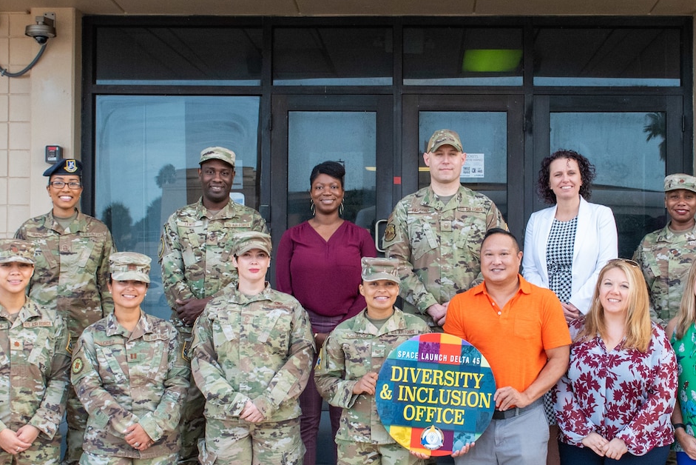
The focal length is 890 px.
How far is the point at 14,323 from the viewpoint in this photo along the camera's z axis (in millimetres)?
3962

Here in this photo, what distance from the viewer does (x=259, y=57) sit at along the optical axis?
6.95 meters

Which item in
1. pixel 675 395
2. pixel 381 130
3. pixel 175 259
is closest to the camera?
pixel 675 395

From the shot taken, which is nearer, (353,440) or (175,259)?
(353,440)

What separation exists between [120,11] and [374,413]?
172 inches

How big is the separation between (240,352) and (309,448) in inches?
33.9

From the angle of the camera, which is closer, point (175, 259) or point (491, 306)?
point (491, 306)

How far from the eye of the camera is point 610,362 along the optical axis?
373cm

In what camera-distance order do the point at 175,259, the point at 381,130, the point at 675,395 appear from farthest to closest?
the point at 381,130 → the point at 175,259 → the point at 675,395

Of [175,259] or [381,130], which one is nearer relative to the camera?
[175,259]

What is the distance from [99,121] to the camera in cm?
709

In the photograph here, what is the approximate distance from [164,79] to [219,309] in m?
3.51

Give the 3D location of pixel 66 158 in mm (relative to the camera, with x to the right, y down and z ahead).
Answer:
(-2091, -558, 6822)

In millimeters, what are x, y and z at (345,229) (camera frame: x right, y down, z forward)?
(-6, -15, 4635)

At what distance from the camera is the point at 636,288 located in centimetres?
374

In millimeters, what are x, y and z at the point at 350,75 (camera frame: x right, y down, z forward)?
(30, -1214, 6876)

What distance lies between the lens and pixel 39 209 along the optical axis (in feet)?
22.5

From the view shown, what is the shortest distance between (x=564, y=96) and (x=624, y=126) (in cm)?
53

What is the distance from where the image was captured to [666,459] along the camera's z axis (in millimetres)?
4014

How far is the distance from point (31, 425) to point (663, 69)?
16.8ft

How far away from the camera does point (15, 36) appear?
695cm

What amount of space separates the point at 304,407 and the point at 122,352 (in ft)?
3.41

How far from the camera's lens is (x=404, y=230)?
14.6ft
